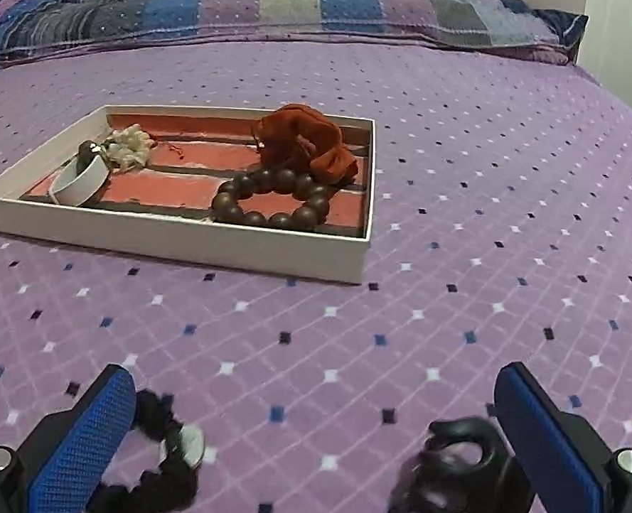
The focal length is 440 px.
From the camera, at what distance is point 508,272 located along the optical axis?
0.957 feet

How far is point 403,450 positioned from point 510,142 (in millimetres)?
450

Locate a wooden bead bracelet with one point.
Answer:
(276, 202)

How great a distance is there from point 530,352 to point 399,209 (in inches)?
6.90

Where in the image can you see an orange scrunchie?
(304, 142)

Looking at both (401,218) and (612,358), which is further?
(401,218)

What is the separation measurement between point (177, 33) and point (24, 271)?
0.97 meters

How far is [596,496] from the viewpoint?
5.9 cm

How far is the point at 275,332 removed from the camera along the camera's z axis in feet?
0.79

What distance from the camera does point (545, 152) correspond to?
49.1cm

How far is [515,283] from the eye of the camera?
28.0 cm

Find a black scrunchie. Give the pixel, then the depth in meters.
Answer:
[155,476], 0.156 meters

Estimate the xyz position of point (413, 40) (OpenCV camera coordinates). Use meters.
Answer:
(0.264, -0.580, 1.060)

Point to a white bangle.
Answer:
(84, 181)

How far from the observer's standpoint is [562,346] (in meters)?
0.23

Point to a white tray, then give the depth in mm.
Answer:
[169, 238], 279 mm

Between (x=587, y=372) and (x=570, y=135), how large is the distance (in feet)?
1.56

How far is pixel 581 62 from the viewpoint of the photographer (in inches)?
42.95

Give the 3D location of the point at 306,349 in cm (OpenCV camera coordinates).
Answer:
(-0.5, 5.0, 23.3)

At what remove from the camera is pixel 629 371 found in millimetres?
208

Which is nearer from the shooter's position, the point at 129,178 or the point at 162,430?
the point at 162,430

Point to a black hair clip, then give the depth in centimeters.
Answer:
(461, 479), 13.9 centimeters

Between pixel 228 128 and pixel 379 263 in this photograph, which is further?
pixel 228 128
